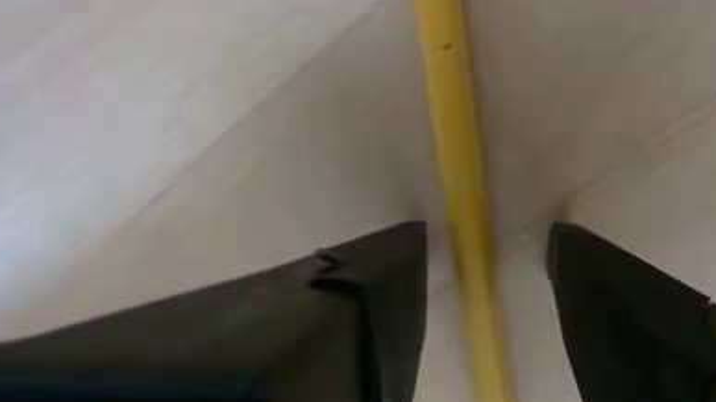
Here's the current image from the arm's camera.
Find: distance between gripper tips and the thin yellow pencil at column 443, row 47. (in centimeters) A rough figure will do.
approx. 4 cm
